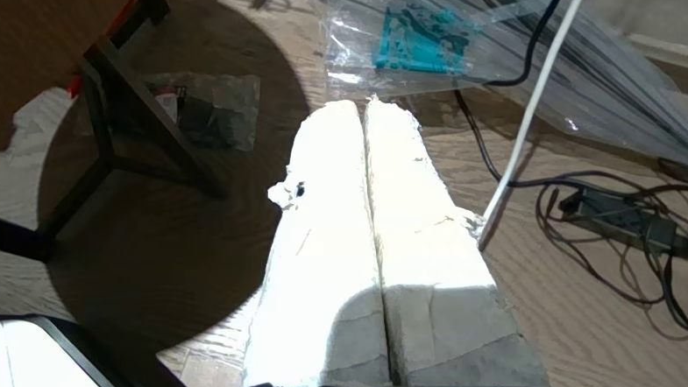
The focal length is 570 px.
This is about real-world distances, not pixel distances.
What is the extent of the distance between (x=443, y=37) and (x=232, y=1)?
33.3 cm

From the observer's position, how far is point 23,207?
70.1cm

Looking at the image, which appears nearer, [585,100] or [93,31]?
[93,31]

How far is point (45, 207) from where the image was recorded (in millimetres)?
700

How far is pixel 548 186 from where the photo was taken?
70.3 cm

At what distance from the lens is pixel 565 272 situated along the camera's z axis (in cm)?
68.7

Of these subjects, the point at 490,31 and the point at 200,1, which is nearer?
the point at 490,31

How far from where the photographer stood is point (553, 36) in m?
0.548

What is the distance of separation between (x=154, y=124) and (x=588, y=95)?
0.448m

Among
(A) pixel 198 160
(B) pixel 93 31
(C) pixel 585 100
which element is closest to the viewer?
(B) pixel 93 31

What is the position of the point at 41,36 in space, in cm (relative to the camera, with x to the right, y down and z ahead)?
(-13.4, -6.9, 23.6)

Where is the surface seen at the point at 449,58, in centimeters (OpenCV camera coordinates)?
(10.8, -14.2, 59.3)

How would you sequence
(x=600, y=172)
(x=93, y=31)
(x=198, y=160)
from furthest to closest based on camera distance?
1. (x=600, y=172)
2. (x=198, y=160)
3. (x=93, y=31)

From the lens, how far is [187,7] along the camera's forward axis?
75.9 centimetres

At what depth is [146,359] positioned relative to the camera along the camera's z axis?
0.656 m

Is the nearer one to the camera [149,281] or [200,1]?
[149,281]

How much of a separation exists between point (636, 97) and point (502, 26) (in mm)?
165

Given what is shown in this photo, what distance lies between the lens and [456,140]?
2.348ft

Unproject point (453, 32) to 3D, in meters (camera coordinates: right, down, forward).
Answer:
(0.110, -0.164, 0.574)

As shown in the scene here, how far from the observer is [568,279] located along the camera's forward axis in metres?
0.685

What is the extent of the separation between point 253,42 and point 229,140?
0.142 metres

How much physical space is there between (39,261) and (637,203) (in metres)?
0.715

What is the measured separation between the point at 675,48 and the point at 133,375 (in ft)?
2.442
